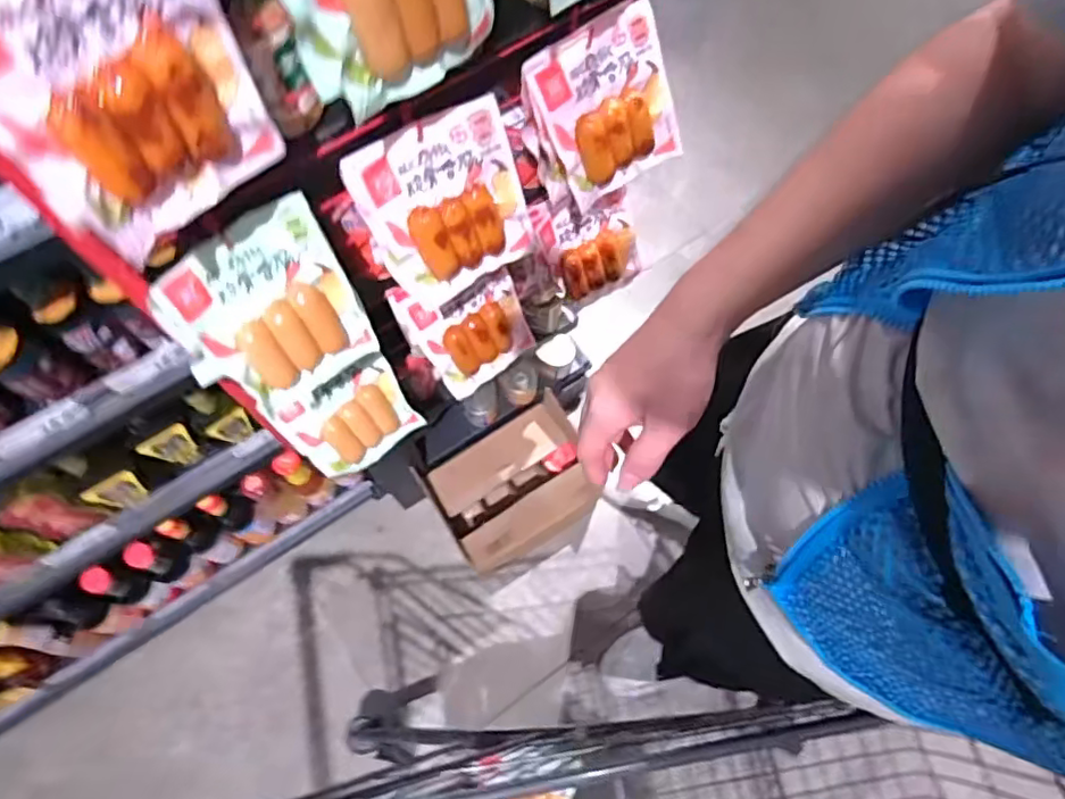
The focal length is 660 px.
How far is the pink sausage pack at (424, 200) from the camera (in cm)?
56.0
